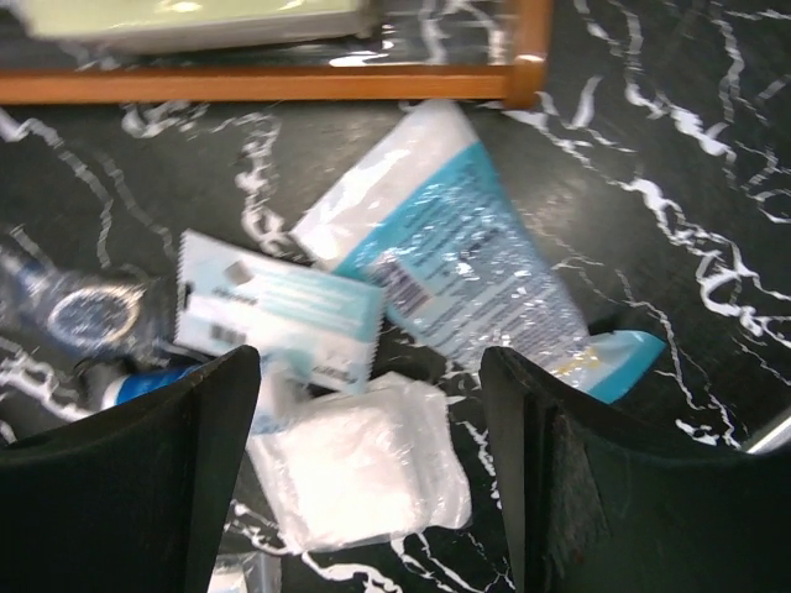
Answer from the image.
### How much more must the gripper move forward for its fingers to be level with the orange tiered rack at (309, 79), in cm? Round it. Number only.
10

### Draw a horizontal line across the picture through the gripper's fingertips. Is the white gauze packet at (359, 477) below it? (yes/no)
Yes.

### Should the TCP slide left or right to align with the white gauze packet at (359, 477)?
left

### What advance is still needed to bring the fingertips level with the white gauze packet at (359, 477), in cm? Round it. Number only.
1

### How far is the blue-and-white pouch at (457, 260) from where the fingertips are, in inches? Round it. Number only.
3

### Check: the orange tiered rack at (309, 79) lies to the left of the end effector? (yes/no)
Yes.

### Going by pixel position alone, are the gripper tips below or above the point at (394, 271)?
Below.

